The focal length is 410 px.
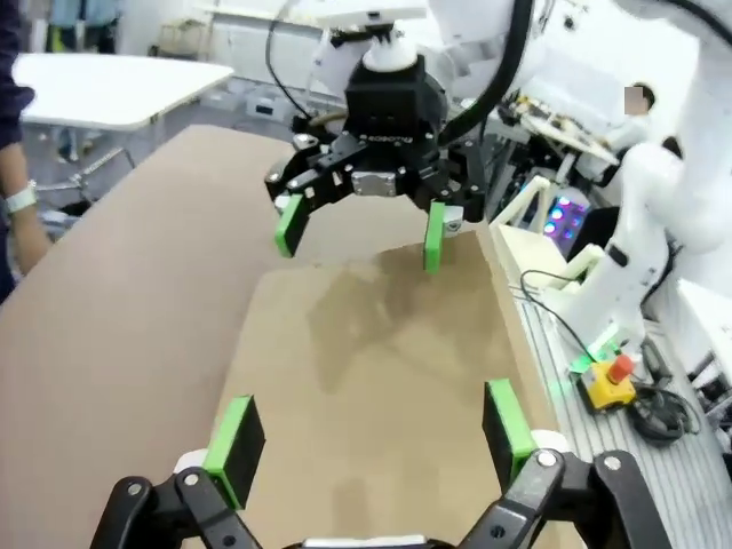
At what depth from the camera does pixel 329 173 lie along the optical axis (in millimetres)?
280

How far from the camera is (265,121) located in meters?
3.08

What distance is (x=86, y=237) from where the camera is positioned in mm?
423

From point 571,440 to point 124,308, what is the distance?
62.2 centimetres

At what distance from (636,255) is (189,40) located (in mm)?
3800

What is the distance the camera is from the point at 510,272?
3.328 ft

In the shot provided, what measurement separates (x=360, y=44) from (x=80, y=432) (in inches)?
15.04

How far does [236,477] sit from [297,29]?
3.53m

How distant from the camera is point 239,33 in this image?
3.02m

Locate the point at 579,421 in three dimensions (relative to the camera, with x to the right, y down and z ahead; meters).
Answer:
(0.339, 0.225, 0.581)

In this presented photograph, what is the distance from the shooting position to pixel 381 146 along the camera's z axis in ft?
0.95

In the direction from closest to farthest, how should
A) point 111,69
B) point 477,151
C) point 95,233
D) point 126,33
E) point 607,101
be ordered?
point 477,151
point 95,233
point 111,69
point 607,101
point 126,33

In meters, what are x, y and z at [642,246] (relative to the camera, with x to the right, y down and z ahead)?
(0.457, -0.057, 0.585)

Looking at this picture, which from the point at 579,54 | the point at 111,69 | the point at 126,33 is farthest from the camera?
the point at 126,33

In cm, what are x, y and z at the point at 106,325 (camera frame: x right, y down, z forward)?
(-25.3, 4.3, 34.6)

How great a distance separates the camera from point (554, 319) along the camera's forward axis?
0.77m

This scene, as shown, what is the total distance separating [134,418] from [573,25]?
2.82 metres

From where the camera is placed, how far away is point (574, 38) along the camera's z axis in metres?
2.04

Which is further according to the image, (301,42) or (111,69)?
(301,42)

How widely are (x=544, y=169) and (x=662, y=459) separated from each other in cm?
211.8

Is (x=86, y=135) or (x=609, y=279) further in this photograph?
(x=86, y=135)

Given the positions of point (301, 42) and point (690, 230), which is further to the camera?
point (301, 42)

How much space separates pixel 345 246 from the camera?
551 millimetres
